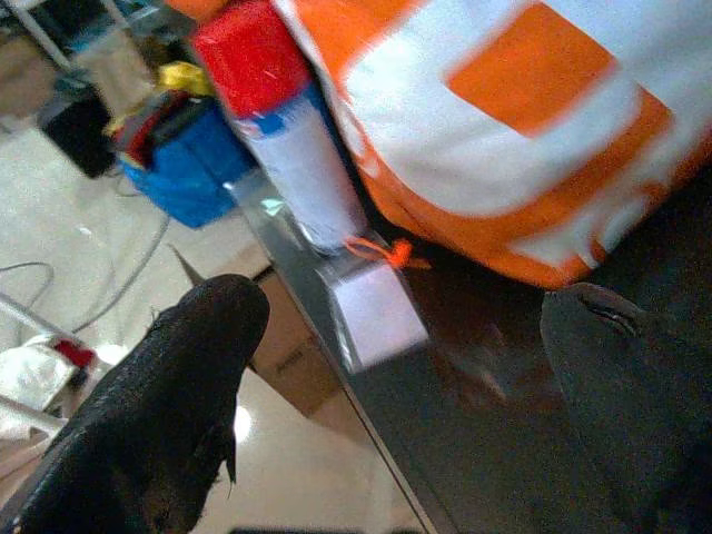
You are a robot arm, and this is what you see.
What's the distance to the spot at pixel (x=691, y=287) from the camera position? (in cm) Approximately 28.1 cm
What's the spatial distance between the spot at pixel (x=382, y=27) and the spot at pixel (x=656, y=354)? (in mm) Approximately 173 mm
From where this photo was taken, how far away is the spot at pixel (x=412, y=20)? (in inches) Approximately 7.5 in
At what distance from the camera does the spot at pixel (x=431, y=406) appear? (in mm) Approximately 297 mm
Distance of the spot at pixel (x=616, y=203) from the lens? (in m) Approximately 0.265 m
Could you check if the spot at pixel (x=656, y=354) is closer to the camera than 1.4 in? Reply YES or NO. NO
